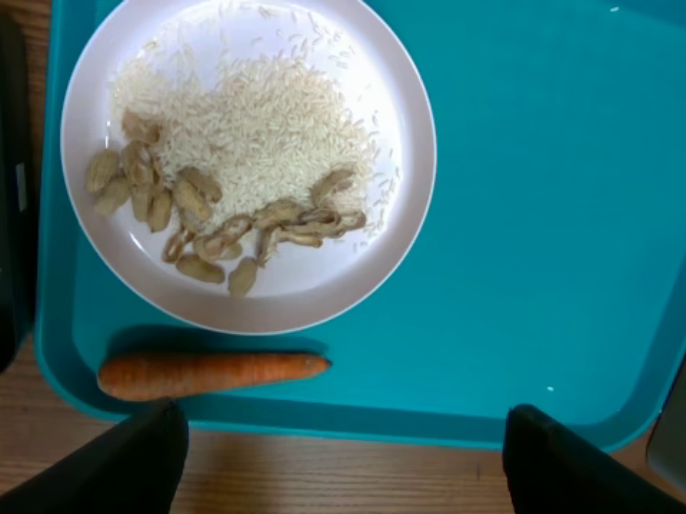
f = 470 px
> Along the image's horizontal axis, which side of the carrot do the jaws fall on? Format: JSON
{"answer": "right"}
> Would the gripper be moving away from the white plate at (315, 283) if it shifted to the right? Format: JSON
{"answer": true}
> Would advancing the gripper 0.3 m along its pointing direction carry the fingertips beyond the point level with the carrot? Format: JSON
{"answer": true}
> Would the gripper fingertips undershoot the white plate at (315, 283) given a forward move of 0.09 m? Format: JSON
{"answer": true}
